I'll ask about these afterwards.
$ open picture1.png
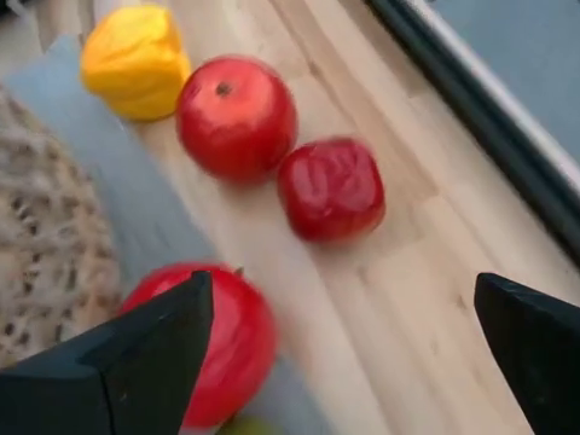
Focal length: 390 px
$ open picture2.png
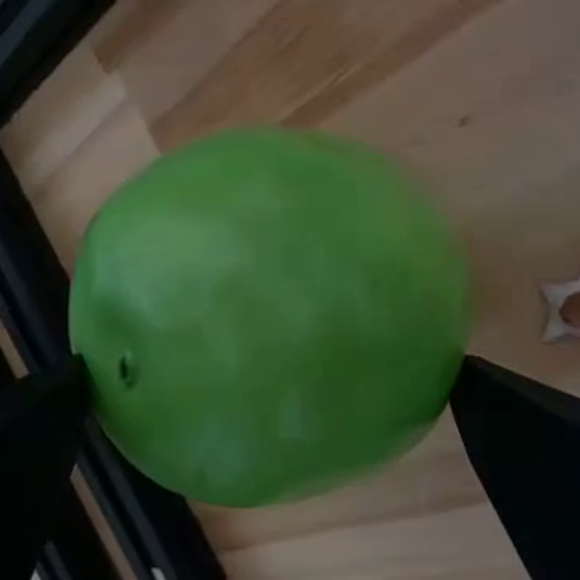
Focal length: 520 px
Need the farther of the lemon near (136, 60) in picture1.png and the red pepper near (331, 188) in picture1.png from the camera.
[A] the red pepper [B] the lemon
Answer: B
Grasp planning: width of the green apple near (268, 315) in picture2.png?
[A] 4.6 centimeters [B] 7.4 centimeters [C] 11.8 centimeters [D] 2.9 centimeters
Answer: B
